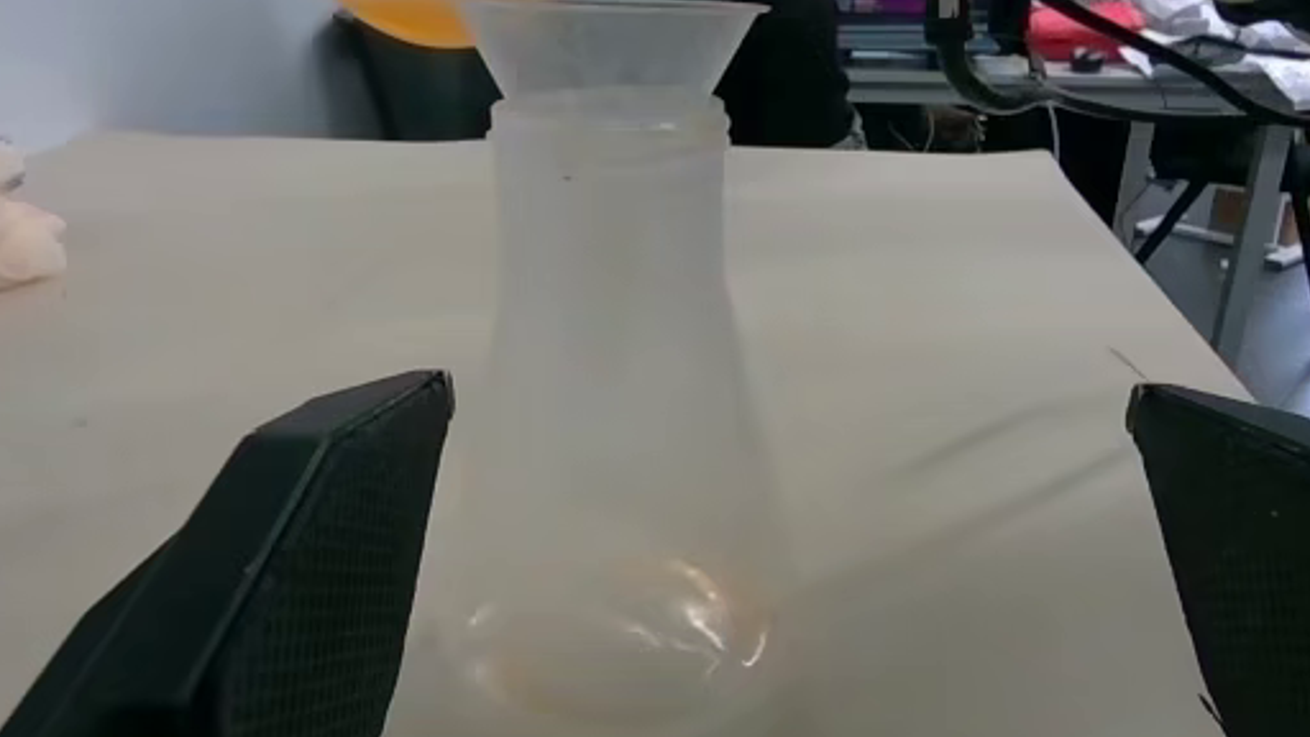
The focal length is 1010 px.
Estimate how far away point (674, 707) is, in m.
0.23
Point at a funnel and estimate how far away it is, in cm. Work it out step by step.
Position in the image: (548, 44)
Edges: (479, 47), (738, 47)
Size in pixels = 738 - 479 = 259 px
True size ≈ 4.8 cm
Depth = focal length * true size / size in pixels = 1010 * 4.8 / 259 = 18.7 cm
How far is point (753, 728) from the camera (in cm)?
22.2
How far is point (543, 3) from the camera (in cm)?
17.3
